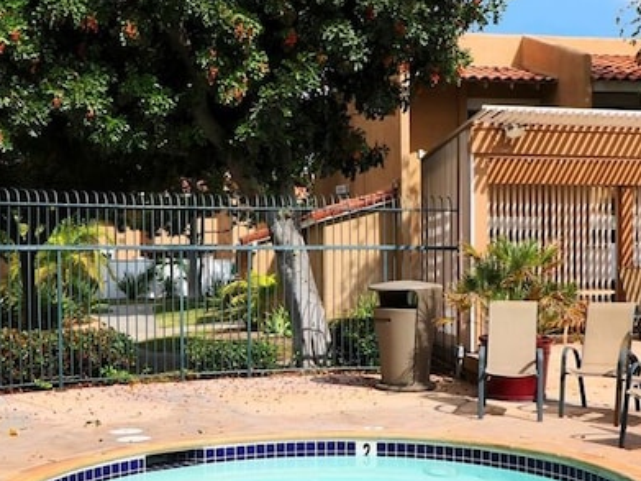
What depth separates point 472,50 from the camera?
73.6 ft

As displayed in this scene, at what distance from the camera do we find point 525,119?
44.1 ft

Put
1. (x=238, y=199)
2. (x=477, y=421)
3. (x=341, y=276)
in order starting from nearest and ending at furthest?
(x=477, y=421) → (x=238, y=199) → (x=341, y=276)

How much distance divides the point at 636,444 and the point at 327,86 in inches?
300

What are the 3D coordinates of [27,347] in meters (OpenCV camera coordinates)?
(-3.75, 1.37, 11.62)

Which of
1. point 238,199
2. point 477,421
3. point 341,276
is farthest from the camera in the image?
point 341,276

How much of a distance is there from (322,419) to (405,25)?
5.54 meters

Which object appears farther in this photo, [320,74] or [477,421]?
[320,74]

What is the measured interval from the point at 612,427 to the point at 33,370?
7257mm

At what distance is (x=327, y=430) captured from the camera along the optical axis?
848cm

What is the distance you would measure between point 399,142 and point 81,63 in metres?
9.13

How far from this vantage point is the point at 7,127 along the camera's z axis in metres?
12.0

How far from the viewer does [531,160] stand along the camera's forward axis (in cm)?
1456

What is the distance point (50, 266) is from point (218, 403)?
11.1 m

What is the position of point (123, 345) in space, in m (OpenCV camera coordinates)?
(-2.71, 1.45, 12.50)

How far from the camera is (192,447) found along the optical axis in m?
7.92

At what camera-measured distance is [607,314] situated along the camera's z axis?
354 inches

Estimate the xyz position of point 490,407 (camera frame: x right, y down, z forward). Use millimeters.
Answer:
(1836, 1800, 9535)

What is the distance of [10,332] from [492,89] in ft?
45.1

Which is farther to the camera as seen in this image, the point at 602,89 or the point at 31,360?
the point at 602,89

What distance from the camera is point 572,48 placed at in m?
21.9

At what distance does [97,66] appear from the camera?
12.1 metres
